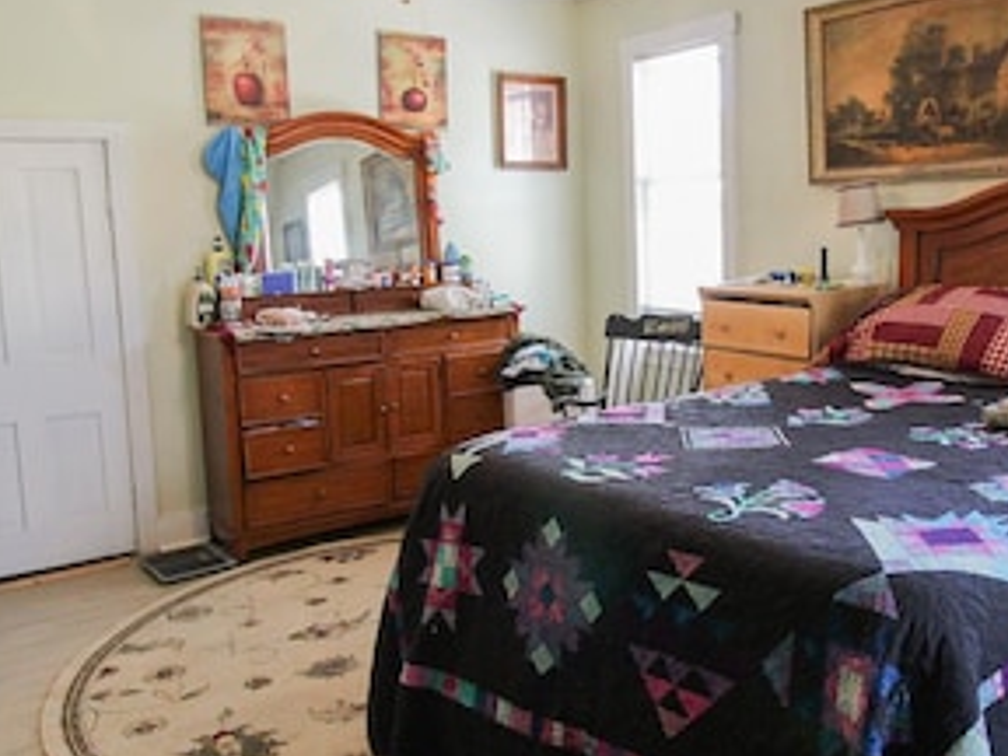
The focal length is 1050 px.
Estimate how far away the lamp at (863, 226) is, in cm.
401.6
